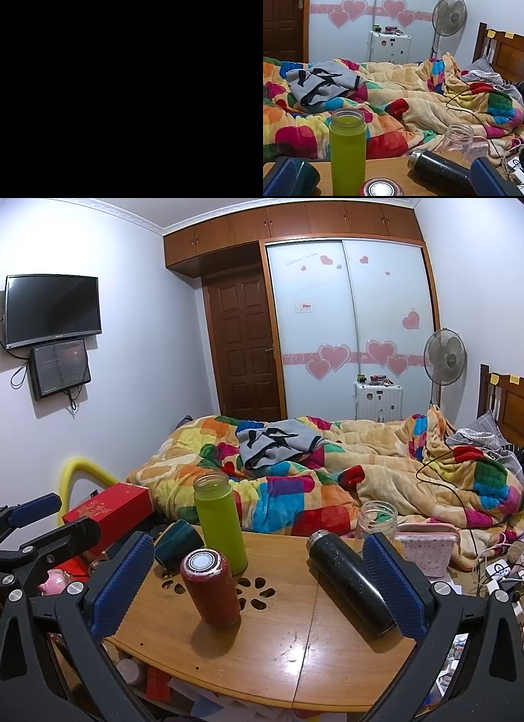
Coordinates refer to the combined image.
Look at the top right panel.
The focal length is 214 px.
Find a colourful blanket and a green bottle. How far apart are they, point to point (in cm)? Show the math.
Colourful blanket: at (350, 96), depth ≈ 93.0 cm
Green bottle: at (348, 156), depth ≈ 33.2 cm
Offset in the image plane ≈ 14.0 cm
Depth offset = 93.0 - 33.2 = 59.8 cm
Distance = √(offset in the image plane² + depth offset²) = √(14.0² + 59.8²) = 61.4 cm
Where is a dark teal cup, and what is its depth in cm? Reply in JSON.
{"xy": [304, 181], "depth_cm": 34.7}
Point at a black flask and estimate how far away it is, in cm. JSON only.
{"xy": [444, 177], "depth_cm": 40.8}
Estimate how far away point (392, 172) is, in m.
0.48
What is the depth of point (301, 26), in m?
2.53
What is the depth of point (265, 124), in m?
0.60
